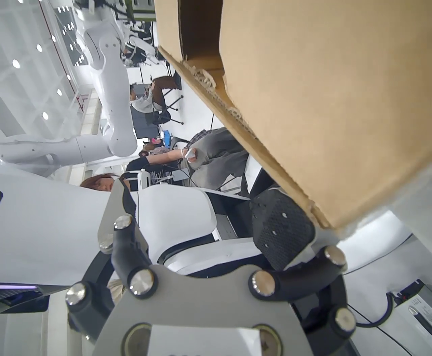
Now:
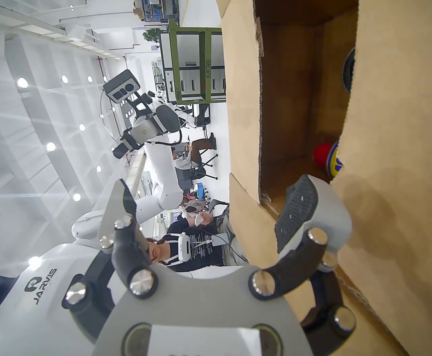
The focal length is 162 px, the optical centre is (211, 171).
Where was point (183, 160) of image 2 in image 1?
[143, 101]
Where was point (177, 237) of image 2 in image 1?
[136, 174]
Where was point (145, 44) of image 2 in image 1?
out of view
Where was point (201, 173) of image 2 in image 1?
[166, 117]
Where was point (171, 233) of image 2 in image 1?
[130, 170]
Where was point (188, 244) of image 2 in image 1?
[148, 180]
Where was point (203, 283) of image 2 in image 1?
on the gripper
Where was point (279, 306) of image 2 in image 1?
on the gripper
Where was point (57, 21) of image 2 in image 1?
out of view
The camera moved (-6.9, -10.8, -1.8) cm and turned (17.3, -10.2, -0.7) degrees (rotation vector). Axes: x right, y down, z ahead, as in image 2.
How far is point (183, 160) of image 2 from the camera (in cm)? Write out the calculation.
In image 1: (143, 101)
Lens distortion: small
With the camera's turn undone = (143, 101) rotated by (-17.3, 10.2, 0.7) degrees = (179, 155)
Disparity in y = 155 − 160 = -5 px, too small to triangulate
Depth ≈ 337.8 cm
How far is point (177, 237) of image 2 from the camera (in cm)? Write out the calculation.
In image 1: (136, 174)
Lens distortion: small
With the camera's turn undone = (136, 174) rotated by (-17.3, 10.2, 0.7) degrees = (166, 222)
Disparity in y = 222 − 237 = -15 px
Pixels from centre = 222 − 171 = 51 px
Depth = (focal length × move down − pixels from centre × move ahead) / disparity = (162 × (-10.8) − 51 × (-1.8)) / (-15) = (-1749.6 − (-91.8)) / (-15) = -1657.8 / (-15) = 110.5 cm
